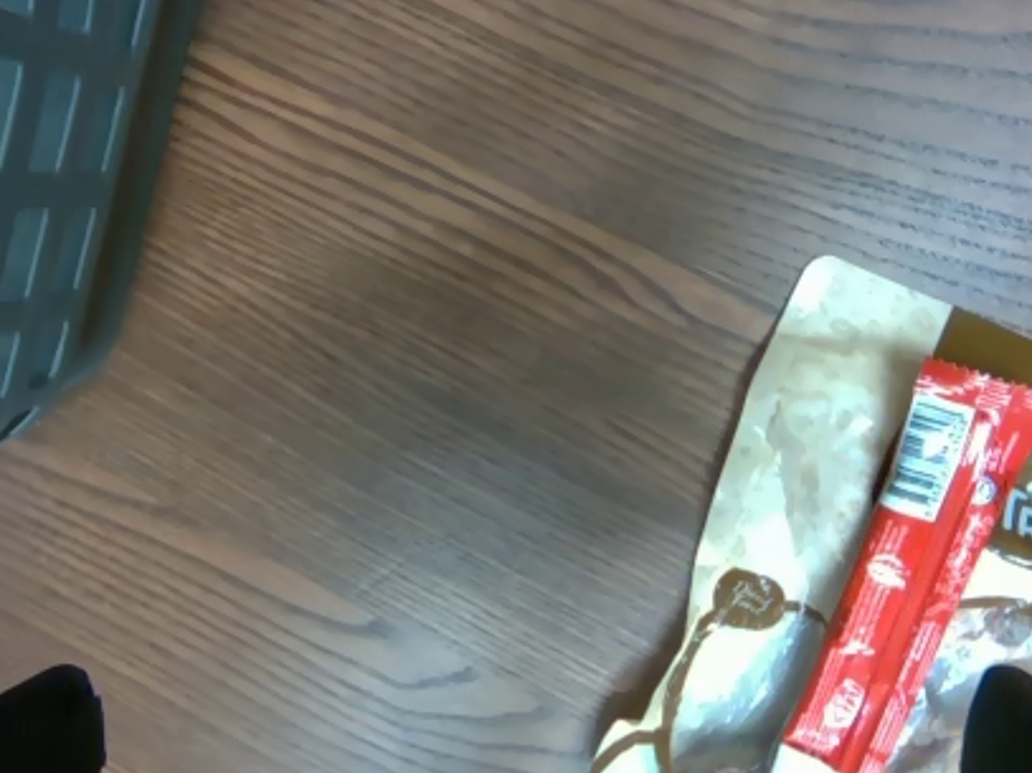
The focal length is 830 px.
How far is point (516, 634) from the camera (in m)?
0.299
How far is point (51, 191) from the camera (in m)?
0.222
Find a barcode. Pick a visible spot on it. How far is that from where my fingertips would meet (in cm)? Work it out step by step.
Where the fingertips would meet: at (507, 714), depth ≈ 9.5 cm
Barcode: at (939, 419), depth ≈ 21.9 cm
Forward = object depth − fingertip depth = 21.9 − 9.5 = 12.4 cm
Right of the fingertips ≈ 11.4 cm
Down from the fingertips ≈ -3.5 cm
Distance = √(forward² + right² + down²) = √(12.4² + 11.4² + (-3.5)²) = 17.2 cm
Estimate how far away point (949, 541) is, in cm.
22.4
